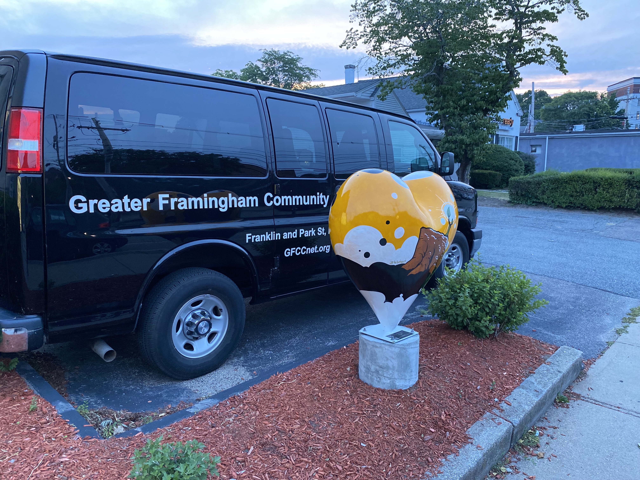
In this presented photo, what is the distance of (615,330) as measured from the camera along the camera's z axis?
196 inches

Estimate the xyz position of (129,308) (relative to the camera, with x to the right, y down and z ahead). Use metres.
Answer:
(-1.31, 0.47, 3.13)

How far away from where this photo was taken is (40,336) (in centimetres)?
277

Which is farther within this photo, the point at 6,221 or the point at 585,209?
the point at 585,209

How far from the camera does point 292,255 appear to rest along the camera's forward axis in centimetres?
414

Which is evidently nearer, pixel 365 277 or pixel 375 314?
pixel 365 277

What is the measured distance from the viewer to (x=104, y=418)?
2994 millimetres

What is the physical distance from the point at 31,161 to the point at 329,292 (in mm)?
4101

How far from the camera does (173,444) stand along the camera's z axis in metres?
2.20

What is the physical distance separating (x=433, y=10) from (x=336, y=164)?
14.6 meters

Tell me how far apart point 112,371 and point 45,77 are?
2.27 m

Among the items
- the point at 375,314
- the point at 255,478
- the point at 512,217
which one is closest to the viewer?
the point at 255,478

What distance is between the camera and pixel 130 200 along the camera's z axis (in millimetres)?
3020

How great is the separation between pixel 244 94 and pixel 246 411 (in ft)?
8.24

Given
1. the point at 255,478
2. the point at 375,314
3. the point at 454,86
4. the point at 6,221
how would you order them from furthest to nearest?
the point at 454,86, the point at 375,314, the point at 6,221, the point at 255,478

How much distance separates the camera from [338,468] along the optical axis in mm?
2322

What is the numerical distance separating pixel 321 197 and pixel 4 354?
9.44ft

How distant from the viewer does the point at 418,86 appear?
1836cm

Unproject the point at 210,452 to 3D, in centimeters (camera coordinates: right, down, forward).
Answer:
(-57, 111, 238)

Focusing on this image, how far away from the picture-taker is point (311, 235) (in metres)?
4.27

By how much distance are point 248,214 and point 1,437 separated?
212 centimetres

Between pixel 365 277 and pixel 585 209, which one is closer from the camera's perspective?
pixel 365 277

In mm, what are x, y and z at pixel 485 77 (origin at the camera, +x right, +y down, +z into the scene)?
(6258, -6180, 17266)
